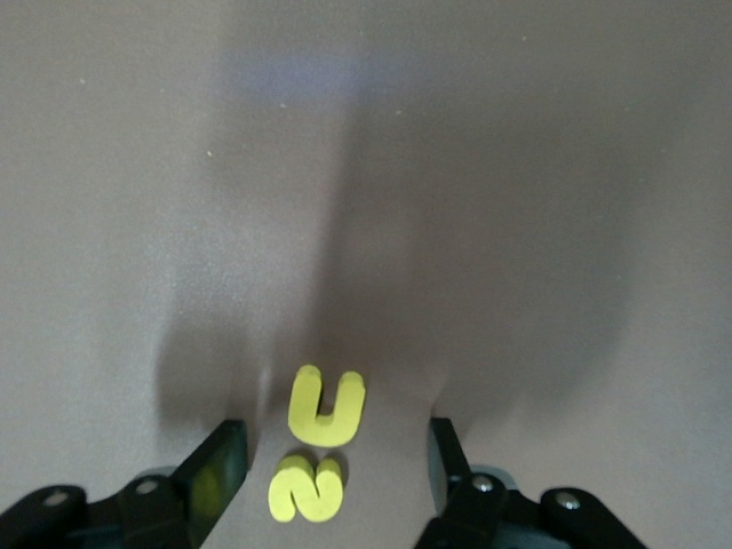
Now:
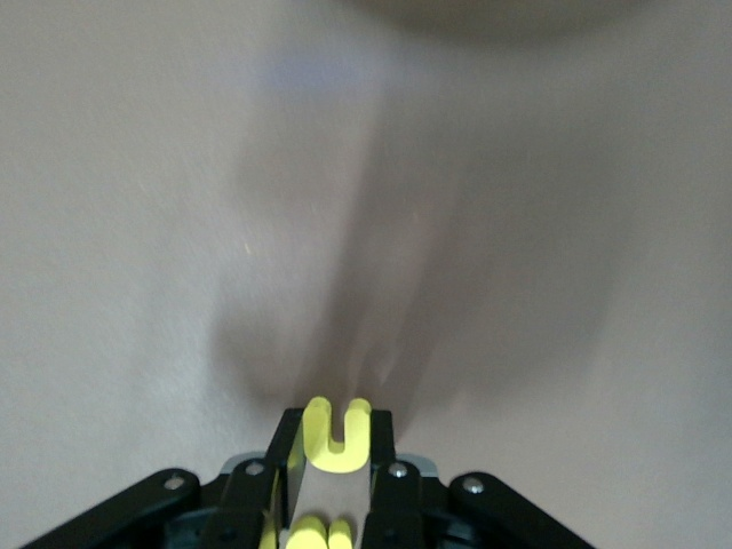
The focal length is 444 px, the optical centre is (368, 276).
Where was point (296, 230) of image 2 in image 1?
[262, 127]
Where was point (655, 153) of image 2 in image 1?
[672, 23]
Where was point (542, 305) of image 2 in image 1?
[546, 207]
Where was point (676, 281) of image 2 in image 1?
[697, 175]
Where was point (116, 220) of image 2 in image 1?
[52, 122]
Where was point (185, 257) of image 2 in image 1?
[136, 164]
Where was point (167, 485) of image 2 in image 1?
on the gripper
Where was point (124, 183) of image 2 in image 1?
[57, 77]
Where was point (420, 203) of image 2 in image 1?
[402, 90]
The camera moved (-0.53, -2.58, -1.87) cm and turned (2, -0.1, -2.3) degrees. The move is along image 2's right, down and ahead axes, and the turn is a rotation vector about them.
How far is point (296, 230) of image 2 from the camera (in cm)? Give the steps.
Match in image 1: (262, 127)
Lens distortion: small
Without the rotation = (262, 127) rotated by (-2, 0.1, 2.3) degrees = (270, 140)
Shift in y = 140 - 230 = -90 px
Pixels from centre = 140 - 276 = -136 px
Depth = (focal length * move down - pixels from centre * move ahead) / shift = (444 * (-2.58) - (-136) * (-1.87)) / (-90) = (-1145.52 - 254.32) / (-90) = -1399.84 / (-90) = 15.6 cm
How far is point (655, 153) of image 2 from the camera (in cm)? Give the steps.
Match in image 1: (672, 23)
Lens distortion: small
Without the rotation = (672, 23) rotated by (-2, 0.1, 2.3) degrees = (677, 55)
Shift in y = 55 - 153 = -98 px
Pixels from centre = 55 - 276 = -221 px
Depth = (focal length * move down - pixels from centre * move ahead) / shift = (444 * (-2.58) - (-221) * (-1.87)) / (-98) = (-1145.52 - 413.27) / (-98) = -1558.79 / (-98) = 15.9 cm
